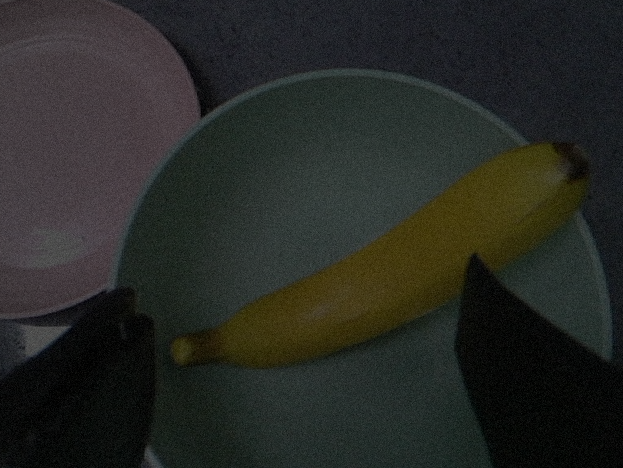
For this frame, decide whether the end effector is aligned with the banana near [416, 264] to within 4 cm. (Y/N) N.
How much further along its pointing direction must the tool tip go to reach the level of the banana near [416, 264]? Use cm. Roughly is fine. 13 cm.
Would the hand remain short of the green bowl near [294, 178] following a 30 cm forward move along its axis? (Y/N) N.
